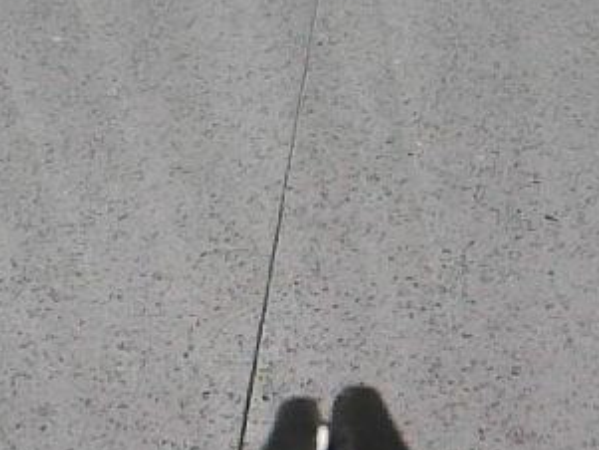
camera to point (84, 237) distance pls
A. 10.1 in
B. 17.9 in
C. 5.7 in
B. 17.9 in

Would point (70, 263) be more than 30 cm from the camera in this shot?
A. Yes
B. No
A. Yes

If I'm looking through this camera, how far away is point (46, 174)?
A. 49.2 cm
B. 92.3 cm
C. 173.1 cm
A. 49.2 cm

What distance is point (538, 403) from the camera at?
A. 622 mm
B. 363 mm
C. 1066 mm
B. 363 mm

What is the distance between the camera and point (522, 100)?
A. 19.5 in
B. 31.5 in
A. 19.5 in

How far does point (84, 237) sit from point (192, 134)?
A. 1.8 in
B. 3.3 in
B. 3.3 in

